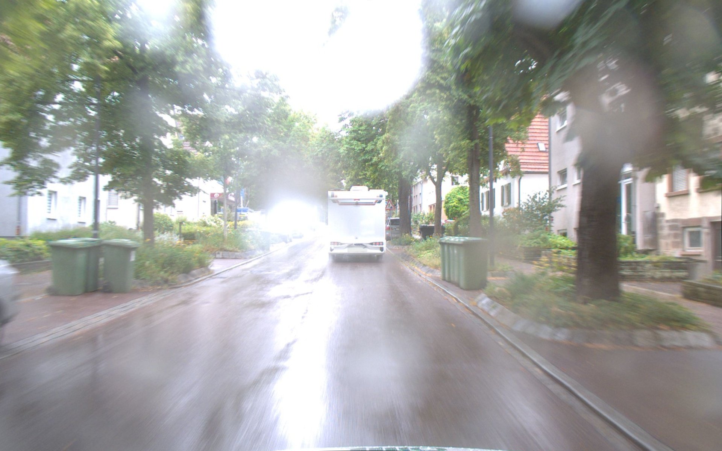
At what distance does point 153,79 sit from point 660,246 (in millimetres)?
16351

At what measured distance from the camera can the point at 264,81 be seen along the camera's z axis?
17.1 m

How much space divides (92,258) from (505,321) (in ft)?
28.1

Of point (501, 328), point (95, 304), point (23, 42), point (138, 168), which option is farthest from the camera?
point (138, 168)

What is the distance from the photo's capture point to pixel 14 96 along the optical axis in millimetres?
14648

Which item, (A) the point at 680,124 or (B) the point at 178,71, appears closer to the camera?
(A) the point at 680,124

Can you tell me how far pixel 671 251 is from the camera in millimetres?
19150

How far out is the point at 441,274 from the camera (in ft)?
55.0

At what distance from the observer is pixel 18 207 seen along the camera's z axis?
24033 mm

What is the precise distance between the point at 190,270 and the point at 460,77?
8754 mm

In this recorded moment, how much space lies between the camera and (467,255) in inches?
508

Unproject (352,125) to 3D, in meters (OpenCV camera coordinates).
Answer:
(-0.84, -5.47, 36.08)

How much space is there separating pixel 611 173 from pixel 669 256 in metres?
9.14

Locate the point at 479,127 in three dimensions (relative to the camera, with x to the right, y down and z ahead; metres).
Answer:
(3.24, -2.60, 17.51)

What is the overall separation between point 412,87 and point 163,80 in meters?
7.07

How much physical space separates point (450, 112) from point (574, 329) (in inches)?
432

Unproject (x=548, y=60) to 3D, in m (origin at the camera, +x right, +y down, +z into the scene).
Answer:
(2.59, -2.20, 8.65)

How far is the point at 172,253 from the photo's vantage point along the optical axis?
15351mm

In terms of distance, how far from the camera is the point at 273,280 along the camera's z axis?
614 inches

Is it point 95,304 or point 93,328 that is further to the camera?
point 95,304

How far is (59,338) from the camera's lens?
8.22m

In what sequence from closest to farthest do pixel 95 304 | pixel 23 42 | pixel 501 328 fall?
1. pixel 23 42
2. pixel 501 328
3. pixel 95 304

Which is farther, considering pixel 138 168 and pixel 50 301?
pixel 138 168
